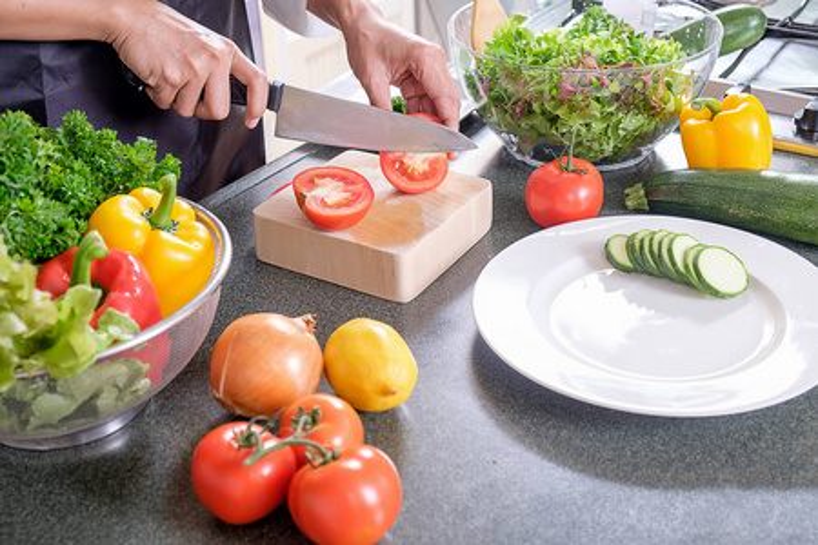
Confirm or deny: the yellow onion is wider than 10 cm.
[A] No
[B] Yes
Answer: A
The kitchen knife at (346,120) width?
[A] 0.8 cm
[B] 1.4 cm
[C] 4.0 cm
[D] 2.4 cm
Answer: C
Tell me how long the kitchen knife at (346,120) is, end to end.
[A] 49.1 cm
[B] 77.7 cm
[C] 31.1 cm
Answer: C
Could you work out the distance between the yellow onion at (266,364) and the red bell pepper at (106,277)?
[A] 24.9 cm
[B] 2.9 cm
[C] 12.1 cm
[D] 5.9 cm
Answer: C
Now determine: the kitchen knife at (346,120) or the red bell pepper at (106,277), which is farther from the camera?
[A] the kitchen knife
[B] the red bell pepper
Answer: A
